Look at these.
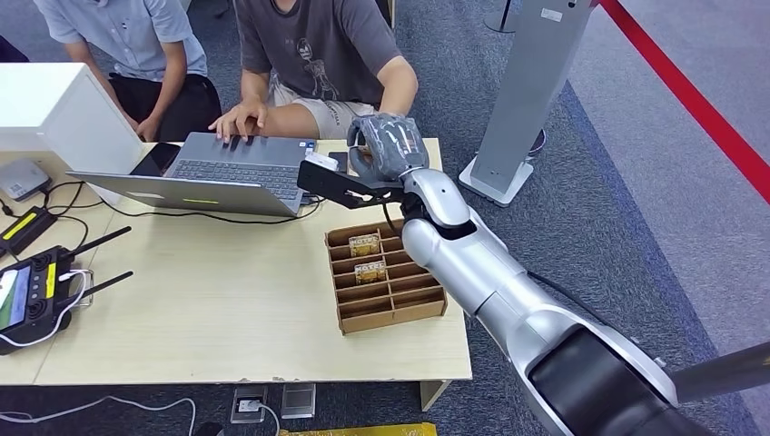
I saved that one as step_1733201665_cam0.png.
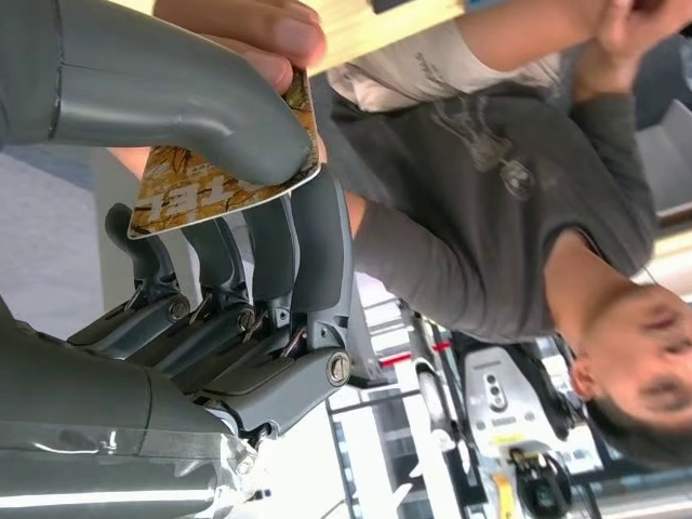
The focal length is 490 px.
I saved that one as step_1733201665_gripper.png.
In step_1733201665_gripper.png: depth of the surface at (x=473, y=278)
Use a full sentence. From where the picture was taken, the surface at (x=473, y=278) is about 28.3 in away.
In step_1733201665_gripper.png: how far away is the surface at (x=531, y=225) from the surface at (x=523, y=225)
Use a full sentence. The distance from the surface at (x=523, y=225) to the surface at (x=531, y=225) is 0.4 in.
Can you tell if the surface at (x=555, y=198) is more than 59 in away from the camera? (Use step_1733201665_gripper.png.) No.
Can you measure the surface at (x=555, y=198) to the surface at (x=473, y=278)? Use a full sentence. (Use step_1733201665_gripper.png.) The distance from the surface at (x=555, y=198) to the surface at (x=473, y=278) is 6.7 in.
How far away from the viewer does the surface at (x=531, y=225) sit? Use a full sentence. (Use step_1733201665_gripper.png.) Along the camera's viewing axis, the surface at (x=531, y=225) is 28.4 in out.
